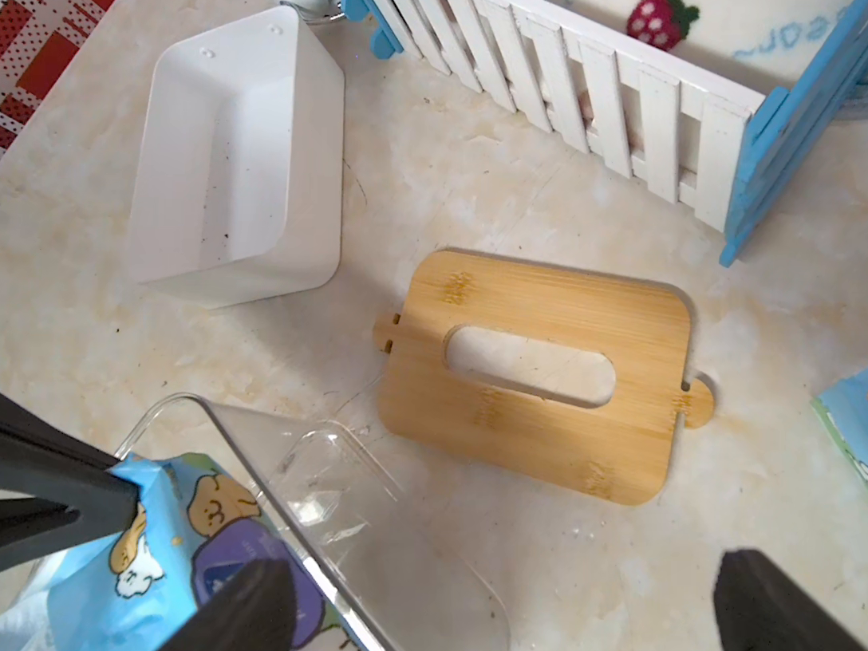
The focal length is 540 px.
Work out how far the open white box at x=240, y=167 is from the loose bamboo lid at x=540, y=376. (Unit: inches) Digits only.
11.4

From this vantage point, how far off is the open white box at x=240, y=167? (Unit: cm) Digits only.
42.6

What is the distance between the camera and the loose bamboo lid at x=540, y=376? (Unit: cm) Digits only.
31.3

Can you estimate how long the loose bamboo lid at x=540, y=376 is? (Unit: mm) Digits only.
201

